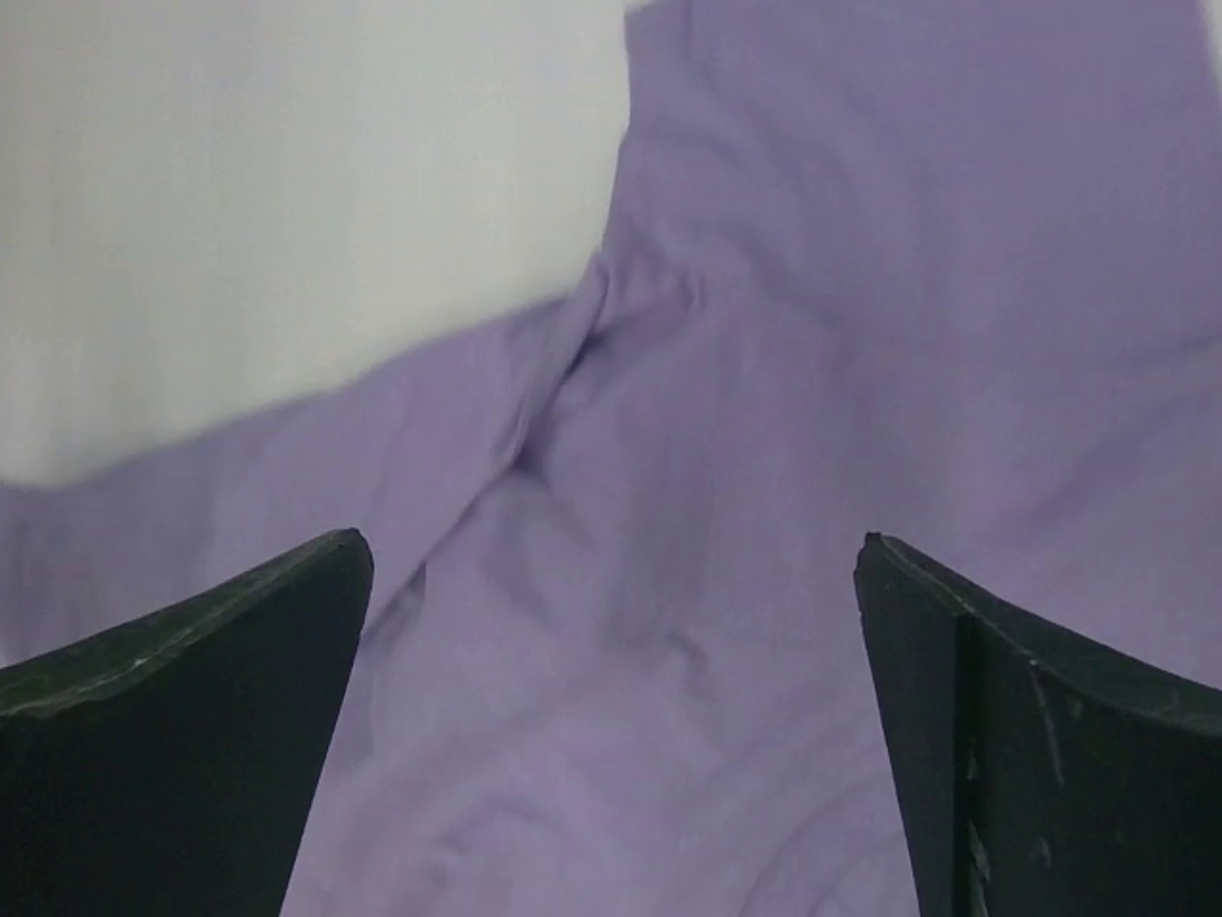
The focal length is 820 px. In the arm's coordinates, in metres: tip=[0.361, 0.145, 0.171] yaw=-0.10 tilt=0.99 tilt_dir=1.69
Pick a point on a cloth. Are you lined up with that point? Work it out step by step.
Cloth: pixel (905, 325)
Going straight down, the gripper lands at: (764, 532)
Offset right in the image ≈ 0.051 m
Offset up in the image ≈ 0.071 m
Image right, in the arm's axes = (cos(yaw), sin(yaw)) = (cos(-0.10), sin(-0.10)) = (0.995, -0.100)
Image up, in the arm's axes = (-sin(yaw), cos(yaw)) = (0.100, 0.995)
Move = offset right * image right + offset up * image up = 0.051 * (0.995, -0.100) + 0.071 * (0.100, 0.995) = (0.058, 0.066) m
New position = tip + move = (0.361, 0.145) + (0.058, 0.066) = (0.419, 0.211) m
Length of the move = sqrt(0.058^2 + 0.066^2) = 0.088 m
Lined up (within 0.02 m)? 0.088 >= 0.02, so no
